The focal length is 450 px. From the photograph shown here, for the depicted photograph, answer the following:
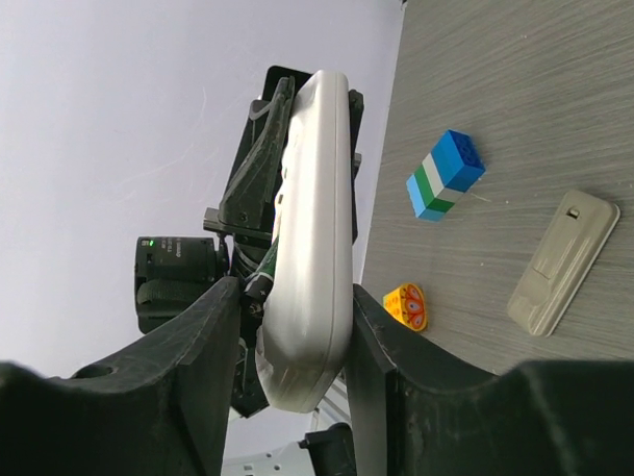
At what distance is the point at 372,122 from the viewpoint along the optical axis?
82.2cm

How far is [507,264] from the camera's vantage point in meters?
0.475

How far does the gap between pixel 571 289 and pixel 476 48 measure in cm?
34.5

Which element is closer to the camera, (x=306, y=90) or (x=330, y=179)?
(x=330, y=179)

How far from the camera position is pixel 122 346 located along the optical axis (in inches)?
27.24

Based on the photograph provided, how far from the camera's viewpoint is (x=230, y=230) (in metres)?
0.230

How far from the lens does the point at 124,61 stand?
0.679m

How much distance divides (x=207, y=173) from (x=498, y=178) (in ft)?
1.454

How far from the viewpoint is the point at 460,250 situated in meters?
0.543

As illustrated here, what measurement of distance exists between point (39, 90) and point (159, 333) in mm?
695

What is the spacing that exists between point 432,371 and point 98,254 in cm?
69.5

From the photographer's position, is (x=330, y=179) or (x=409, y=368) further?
(x=330, y=179)

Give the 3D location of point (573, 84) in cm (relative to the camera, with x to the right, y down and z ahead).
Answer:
(24.5, -14.7, 44.0)

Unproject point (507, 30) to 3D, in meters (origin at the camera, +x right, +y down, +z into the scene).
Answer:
(0.223, -0.243, 0.537)

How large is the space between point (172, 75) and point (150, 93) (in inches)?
1.79

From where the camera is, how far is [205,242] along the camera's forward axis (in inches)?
12.28

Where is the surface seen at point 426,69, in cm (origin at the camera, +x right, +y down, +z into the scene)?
(16.4, -25.4, 68.6)

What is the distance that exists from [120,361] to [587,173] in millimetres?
437

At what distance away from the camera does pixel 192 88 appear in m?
0.718

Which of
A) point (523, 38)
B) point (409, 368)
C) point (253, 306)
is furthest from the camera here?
point (523, 38)

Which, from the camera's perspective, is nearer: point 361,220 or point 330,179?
point 330,179

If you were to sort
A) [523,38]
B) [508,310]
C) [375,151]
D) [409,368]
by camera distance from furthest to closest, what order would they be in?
1. [375,151]
2. [523,38]
3. [508,310]
4. [409,368]

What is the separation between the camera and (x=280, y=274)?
0.414ft
